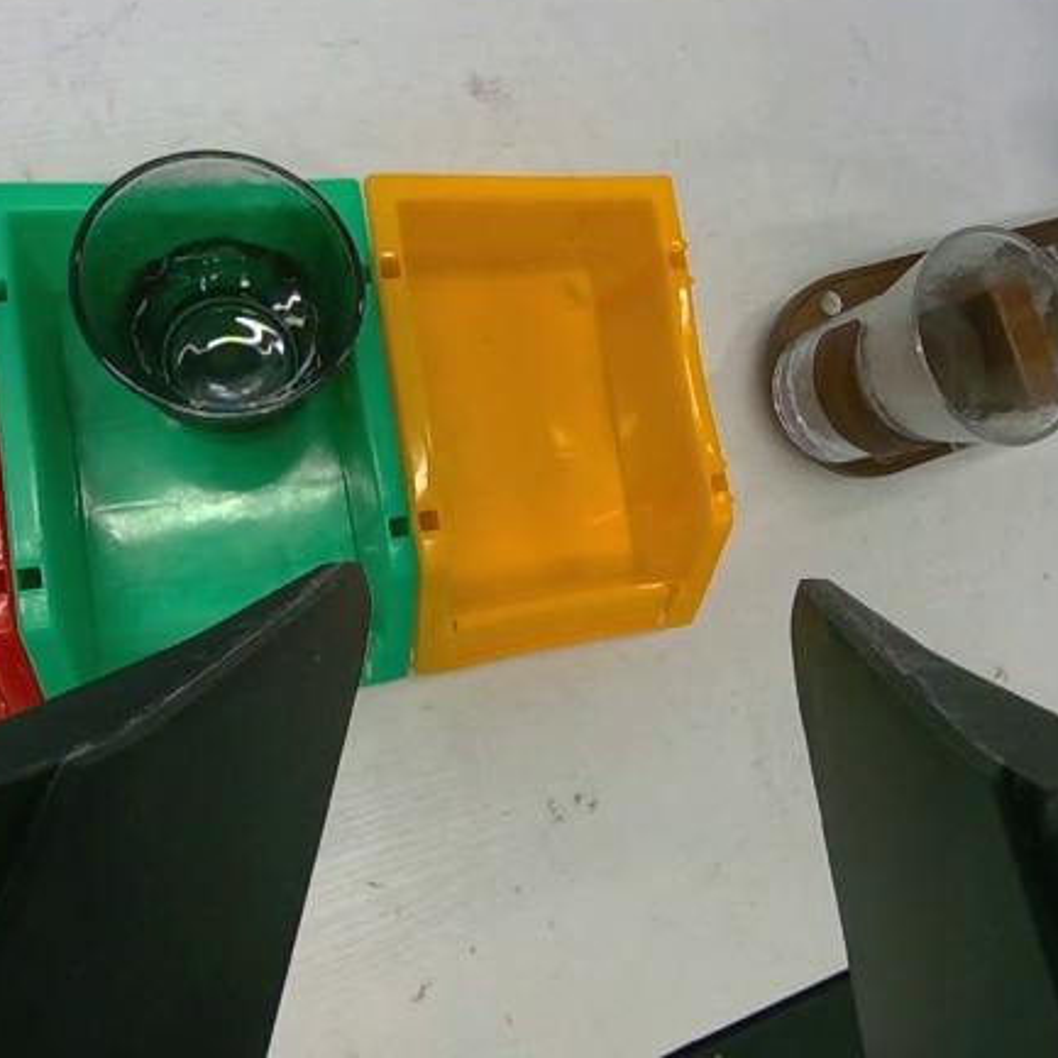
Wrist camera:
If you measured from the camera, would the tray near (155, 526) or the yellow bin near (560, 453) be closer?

tray

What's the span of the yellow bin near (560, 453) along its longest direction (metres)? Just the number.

0.177

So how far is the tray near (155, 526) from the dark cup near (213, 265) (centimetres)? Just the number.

10.7

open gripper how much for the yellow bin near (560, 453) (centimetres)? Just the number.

11.6

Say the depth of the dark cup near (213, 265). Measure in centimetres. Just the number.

32.8

